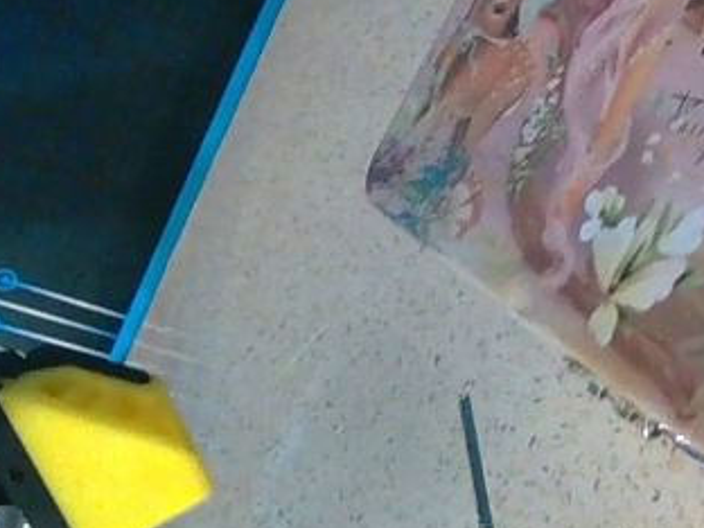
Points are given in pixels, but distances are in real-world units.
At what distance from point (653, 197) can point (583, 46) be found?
55 millimetres

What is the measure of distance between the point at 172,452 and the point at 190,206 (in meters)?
0.554

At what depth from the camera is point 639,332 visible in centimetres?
16.3

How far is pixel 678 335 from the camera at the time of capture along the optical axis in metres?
0.155

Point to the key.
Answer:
(481,495)

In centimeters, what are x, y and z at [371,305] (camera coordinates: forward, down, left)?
(42.7, 2.0, -1.0)

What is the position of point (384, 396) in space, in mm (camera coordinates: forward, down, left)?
(390, 58, -15)

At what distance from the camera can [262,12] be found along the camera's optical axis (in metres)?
0.776

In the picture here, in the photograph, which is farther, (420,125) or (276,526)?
(276,526)

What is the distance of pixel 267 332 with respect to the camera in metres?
0.517

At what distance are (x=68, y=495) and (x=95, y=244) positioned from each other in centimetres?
54.2

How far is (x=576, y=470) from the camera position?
27.8 centimetres

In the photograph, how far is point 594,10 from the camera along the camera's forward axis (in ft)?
0.695

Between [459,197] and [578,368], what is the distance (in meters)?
0.095

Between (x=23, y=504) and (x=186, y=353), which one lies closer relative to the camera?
(x=23, y=504)

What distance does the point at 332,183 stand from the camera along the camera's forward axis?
51.2 centimetres

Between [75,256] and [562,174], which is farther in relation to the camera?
[75,256]

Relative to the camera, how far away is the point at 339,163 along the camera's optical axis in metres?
0.513
